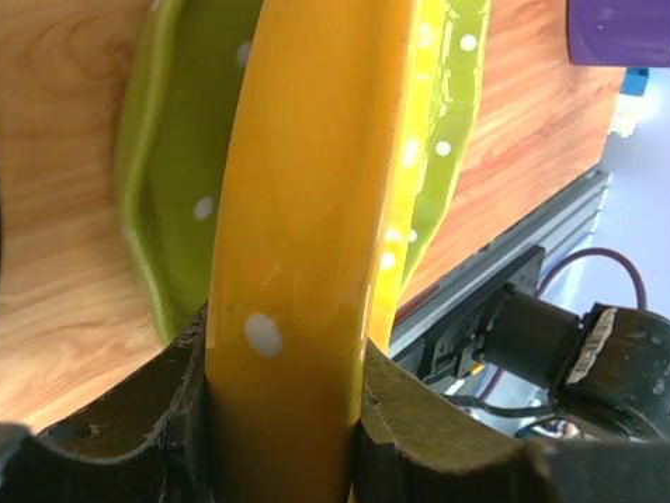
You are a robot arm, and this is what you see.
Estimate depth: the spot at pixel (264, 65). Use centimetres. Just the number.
8.4
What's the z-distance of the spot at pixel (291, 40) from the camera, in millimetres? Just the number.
83
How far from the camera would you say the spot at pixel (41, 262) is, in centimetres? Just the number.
15.9
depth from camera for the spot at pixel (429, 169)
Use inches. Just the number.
11.6
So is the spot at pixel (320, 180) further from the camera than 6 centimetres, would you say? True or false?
true
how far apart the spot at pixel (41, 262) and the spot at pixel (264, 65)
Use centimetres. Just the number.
10.7
